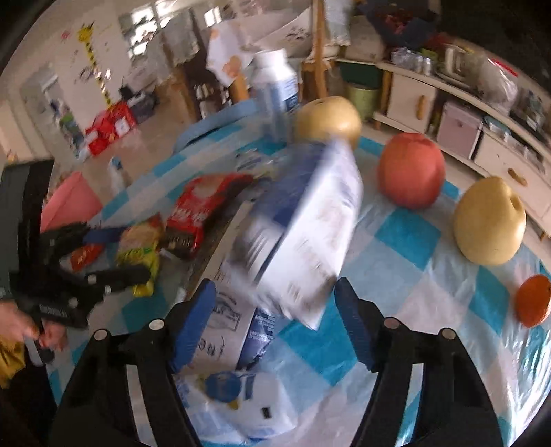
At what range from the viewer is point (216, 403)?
0.085m

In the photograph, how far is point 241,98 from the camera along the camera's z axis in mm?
1148

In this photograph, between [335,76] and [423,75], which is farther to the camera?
[335,76]

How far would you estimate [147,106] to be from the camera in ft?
7.316

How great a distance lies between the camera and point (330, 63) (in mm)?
987

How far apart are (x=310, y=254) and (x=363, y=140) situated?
233 millimetres

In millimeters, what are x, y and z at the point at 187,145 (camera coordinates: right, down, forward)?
(-165, -152, 345)

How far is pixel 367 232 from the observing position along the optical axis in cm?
17.5

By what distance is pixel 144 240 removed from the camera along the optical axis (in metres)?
0.160

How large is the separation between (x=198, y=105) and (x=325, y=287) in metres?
1.729

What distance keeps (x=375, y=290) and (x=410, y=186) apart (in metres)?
0.095

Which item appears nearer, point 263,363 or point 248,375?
point 248,375

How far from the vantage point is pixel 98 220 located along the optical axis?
25.2 centimetres

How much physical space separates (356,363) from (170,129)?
86.51 inches

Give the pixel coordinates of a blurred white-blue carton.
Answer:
[303,227]

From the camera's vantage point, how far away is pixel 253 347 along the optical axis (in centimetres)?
11.1

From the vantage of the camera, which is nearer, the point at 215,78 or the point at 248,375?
the point at 248,375

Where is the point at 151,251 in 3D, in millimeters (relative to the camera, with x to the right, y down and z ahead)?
(-107, 20, 157)
